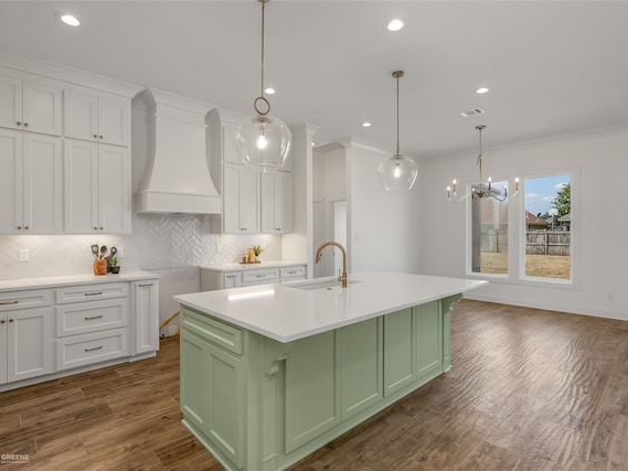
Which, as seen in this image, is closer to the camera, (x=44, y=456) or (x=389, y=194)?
(x=44, y=456)

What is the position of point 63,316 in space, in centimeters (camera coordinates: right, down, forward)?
(-229, 73, 306)

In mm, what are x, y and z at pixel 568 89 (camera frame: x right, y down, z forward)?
(2856, -1635, 3970)

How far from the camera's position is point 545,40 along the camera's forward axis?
9.56ft

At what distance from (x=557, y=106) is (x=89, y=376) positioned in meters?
6.13

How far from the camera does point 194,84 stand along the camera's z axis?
12.1 feet

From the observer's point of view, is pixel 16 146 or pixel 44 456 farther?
pixel 16 146

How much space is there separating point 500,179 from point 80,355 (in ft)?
23.2

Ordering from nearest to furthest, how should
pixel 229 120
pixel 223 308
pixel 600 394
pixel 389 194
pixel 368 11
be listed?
1. pixel 223 308
2. pixel 368 11
3. pixel 600 394
4. pixel 229 120
5. pixel 389 194

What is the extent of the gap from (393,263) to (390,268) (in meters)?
0.16

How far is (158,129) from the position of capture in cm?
392

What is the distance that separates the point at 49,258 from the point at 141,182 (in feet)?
4.03

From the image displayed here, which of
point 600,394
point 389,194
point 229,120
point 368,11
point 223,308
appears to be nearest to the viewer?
point 223,308

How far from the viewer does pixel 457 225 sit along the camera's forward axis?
7.27 metres

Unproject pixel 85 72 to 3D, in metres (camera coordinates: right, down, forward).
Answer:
(-2.27, -1.62, 3.34)

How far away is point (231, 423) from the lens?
1899 millimetres

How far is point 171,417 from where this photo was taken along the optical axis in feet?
8.10

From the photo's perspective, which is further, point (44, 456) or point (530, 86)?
point (530, 86)

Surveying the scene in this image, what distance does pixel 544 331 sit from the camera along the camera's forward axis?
189 inches

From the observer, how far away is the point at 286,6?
242cm

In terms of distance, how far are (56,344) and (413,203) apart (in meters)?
6.55

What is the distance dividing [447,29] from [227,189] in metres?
3.06

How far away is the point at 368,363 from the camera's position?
8.10 ft
